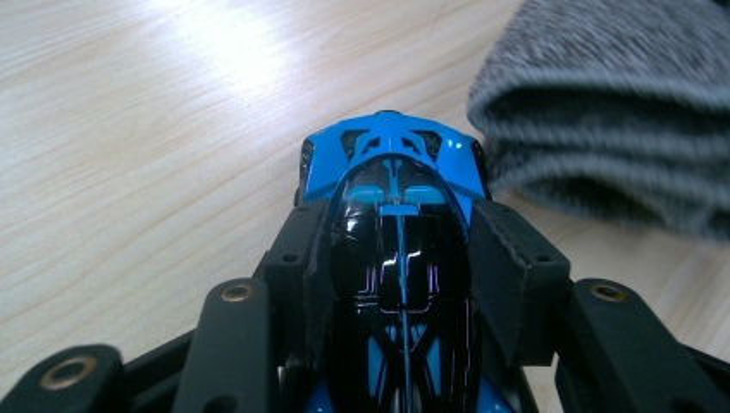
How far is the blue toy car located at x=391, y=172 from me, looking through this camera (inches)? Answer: 4.6
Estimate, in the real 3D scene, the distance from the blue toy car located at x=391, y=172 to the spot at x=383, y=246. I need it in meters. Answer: 0.034
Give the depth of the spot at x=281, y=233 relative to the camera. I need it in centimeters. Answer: 8.1
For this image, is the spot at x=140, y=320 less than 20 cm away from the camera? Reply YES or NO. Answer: YES
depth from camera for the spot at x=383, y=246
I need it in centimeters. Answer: 9.0
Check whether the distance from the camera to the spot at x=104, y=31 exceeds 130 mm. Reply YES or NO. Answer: YES
